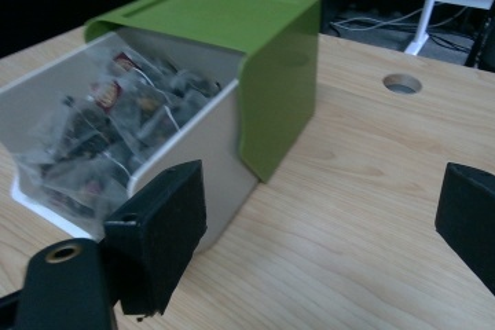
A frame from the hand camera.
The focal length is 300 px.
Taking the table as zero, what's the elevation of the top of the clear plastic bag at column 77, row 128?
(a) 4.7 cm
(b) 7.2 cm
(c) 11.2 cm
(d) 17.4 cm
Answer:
c
